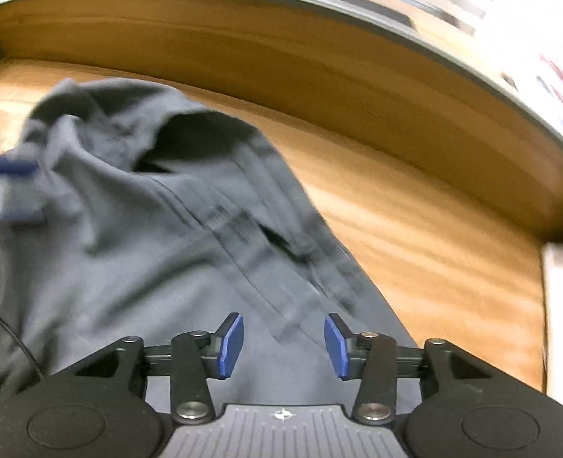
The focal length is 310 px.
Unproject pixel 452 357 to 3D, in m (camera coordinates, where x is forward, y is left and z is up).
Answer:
(0.073, -0.049, -0.036)

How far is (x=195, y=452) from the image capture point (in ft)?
0.132

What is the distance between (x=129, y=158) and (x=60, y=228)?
0.086m

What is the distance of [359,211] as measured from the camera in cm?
26.1

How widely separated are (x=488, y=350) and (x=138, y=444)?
281 mm

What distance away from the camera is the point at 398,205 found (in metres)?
0.270

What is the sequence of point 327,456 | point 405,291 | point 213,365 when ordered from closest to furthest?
point 327,456 → point 213,365 → point 405,291

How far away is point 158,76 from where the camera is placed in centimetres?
31.6

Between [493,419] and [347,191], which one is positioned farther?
[347,191]

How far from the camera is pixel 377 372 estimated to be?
0.228ft

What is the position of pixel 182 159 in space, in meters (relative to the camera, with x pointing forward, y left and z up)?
(0.238, 0.080, 0.057)

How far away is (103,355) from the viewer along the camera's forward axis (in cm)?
7.3

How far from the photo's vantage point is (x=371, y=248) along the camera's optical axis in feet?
0.805

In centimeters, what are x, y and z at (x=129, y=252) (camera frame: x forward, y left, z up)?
(17.8, 9.6, -1.3)

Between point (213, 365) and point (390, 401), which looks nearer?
point (390, 401)

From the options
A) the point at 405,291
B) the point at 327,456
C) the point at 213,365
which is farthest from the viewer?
the point at 405,291

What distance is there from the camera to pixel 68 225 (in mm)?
170

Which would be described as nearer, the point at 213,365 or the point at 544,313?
the point at 213,365

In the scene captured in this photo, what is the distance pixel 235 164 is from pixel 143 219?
0.086 m

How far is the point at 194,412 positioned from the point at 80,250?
16.3cm

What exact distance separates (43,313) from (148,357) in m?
0.124

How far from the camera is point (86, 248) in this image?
0.557 ft
